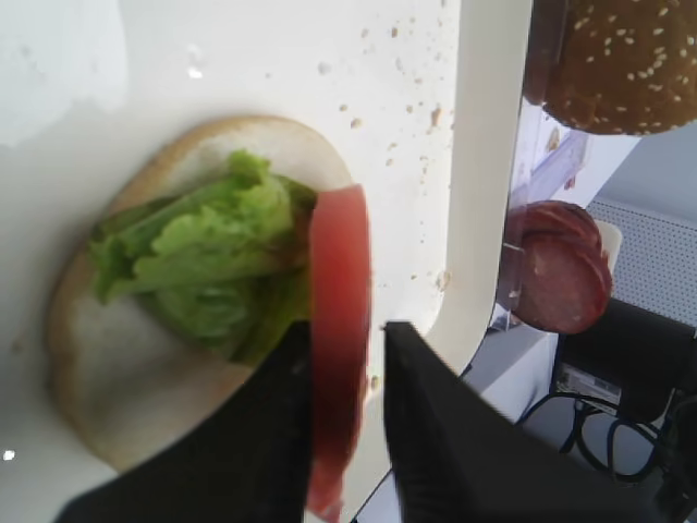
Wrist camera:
What is the depth value of the slice at x=337, y=338? No need to be exact. Answer: Approximately 0.10 meters.
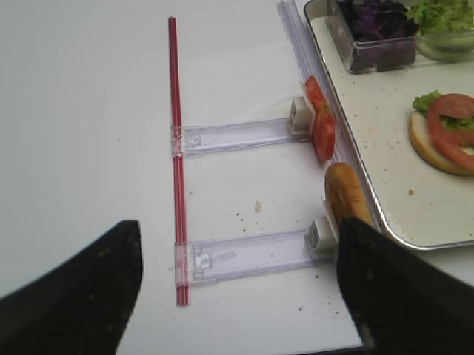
What is the depth value of the tray stand tomato slices at x=321, y=126? No need to be exact. Answer: Approximately 0.36 meters.
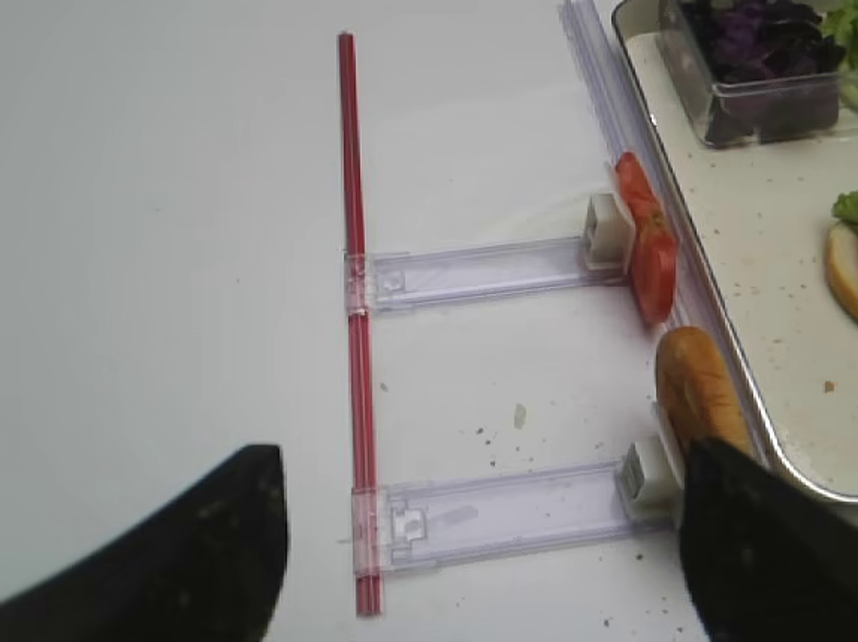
What is the depth value of the tray stand tomato slices at x=647, y=245? No need to be exact. Answer: Approximately 0.36 meters.
